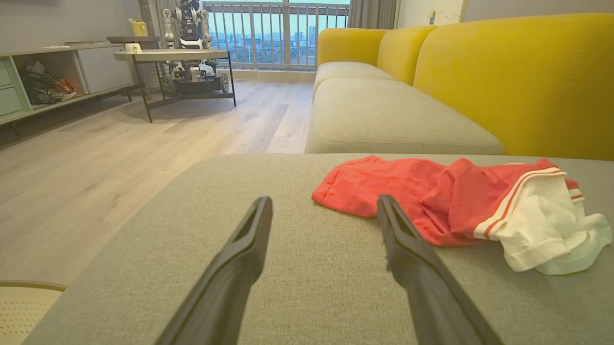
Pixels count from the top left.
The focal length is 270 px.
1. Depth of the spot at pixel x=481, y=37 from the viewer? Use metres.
0.93
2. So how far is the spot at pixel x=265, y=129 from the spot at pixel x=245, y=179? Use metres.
1.49
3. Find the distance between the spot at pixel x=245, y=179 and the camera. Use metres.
0.43
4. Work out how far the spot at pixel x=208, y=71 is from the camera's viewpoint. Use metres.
2.99
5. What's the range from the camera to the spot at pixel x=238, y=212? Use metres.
0.35
